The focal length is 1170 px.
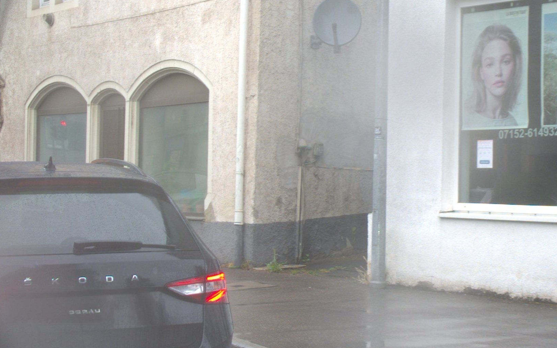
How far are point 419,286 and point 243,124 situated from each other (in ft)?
13.0

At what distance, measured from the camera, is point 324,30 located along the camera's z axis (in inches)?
626

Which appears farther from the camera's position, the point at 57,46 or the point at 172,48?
the point at 57,46

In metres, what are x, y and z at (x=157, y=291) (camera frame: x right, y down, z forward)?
(-0.55, 0.53, 5.29)

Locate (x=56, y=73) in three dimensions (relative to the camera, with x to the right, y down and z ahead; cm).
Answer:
(-386, -174, 2037)

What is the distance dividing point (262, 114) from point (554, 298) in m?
5.26

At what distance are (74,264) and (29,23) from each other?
16.9 m

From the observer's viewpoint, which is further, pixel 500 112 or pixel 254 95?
pixel 254 95

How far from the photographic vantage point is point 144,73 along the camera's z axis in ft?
59.2

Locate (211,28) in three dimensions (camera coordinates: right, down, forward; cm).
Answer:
(-95, -205, 1657)

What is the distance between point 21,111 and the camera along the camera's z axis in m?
21.6

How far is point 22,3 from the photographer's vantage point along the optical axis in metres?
21.7

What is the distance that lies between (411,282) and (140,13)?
720 cm

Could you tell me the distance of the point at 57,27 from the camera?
2054cm

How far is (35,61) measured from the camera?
21.2 m

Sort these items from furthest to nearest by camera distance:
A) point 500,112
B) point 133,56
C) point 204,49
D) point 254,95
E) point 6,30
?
point 6,30 > point 133,56 > point 204,49 > point 254,95 > point 500,112

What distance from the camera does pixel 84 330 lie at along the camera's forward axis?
5189 mm

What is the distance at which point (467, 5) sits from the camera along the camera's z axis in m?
12.9

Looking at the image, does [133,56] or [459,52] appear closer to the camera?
[459,52]

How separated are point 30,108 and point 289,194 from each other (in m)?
7.33

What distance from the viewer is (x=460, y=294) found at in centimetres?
1263

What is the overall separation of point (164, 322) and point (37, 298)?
1.91 feet

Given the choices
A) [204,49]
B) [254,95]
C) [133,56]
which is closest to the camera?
[254,95]
